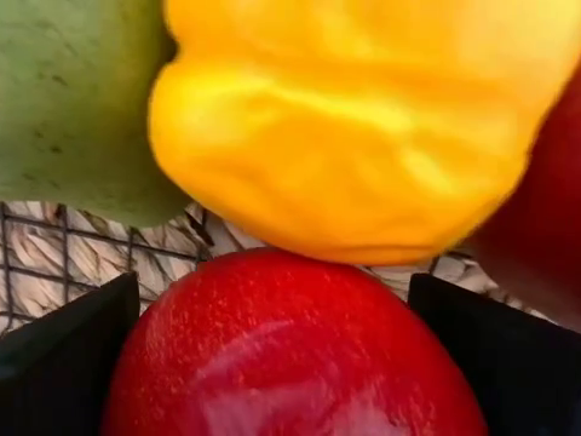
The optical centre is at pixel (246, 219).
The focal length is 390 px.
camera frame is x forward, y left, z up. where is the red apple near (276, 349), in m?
[0.066, -0.006, -0.021]
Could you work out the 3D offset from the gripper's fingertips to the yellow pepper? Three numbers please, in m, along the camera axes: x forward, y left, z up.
[-0.049, -0.006, 0.035]
